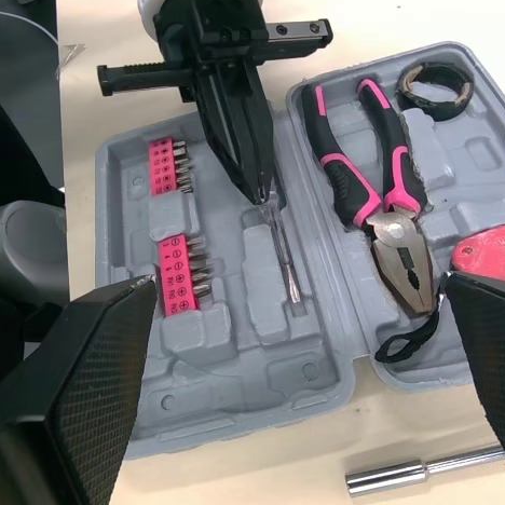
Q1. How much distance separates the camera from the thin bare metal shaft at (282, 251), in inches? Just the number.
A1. 8.7

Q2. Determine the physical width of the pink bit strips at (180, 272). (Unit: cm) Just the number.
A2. 1.6

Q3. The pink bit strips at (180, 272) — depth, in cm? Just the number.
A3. 22.3

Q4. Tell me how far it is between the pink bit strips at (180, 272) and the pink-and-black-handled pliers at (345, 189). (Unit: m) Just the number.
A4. 0.097

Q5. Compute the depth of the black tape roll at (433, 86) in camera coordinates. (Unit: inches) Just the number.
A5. 10.4

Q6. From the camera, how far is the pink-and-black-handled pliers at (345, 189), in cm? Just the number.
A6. 22.2

